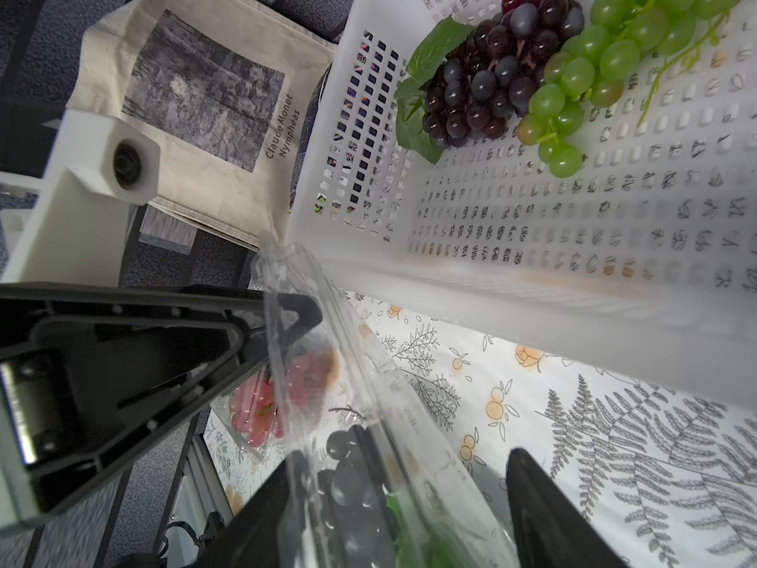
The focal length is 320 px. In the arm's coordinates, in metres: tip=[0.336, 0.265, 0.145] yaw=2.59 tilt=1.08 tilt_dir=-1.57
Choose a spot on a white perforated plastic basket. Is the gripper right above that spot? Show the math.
White perforated plastic basket: at (668, 267)
Where the gripper would land: (566, 449)
Gap right in the image ≈ 0.067 m
Gap up in the image ≈ 0.085 m
Image right, in the arm's axes = (cos(yaw), sin(yaw)) = (cos(2.59), sin(2.59)) = (-0.852, 0.524)
Image up, in the arm's axes = (-sin(yaw), cos(yaw)) = (-0.524, -0.852)
Move = gap right × image right + gap up × image up = 0.067 × (-0.852, 0.524) + 0.085 × (-0.524, -0.852) = (-0.102, -0.037) m
Target = tip + move = (0.336, 0.265) + (-0.102, -0.037) = (0.234, 0.228) m
Distance to move = √((-0.102)² + (-0.037)²) = 0.109 m
Lined up (within 0.02 m)? 0.109 ≥ 0.02, so no
